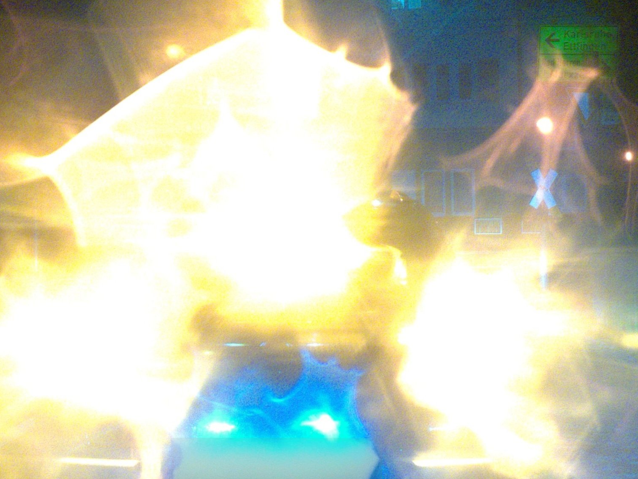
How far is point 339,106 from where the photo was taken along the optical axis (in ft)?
163

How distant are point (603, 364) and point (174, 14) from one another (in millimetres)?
38993

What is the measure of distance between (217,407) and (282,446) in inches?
10.1

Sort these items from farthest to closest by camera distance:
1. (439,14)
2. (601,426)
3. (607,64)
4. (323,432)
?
(439,14) → (607,64) → (601,426) → (323,432)

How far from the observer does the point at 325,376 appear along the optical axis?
16.1ft

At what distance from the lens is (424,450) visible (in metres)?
4.85

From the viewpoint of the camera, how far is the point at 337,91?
49669 mm

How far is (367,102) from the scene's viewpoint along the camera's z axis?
162ft

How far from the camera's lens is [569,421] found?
10014mm

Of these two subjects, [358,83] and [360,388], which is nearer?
[360,388]

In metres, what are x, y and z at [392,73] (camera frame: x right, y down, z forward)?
(2.47, -5.58, 49.18)

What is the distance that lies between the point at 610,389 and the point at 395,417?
723 centimetres

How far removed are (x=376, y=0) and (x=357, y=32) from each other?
1.25 metres

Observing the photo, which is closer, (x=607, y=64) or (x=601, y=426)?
(x=601, y=426)

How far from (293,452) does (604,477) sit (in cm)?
352

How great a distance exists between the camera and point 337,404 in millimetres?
4892

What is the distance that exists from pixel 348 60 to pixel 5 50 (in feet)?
91.1

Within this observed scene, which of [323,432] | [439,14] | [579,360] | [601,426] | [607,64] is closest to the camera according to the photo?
[323,432]

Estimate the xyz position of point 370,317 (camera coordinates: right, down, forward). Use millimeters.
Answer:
(174, 262, 4899)

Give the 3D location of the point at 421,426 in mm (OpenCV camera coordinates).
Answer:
(346, 626, 4905)

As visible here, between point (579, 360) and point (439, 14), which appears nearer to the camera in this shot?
point (579, 360)

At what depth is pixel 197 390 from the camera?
4.91 metres

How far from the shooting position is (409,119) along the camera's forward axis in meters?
49.1
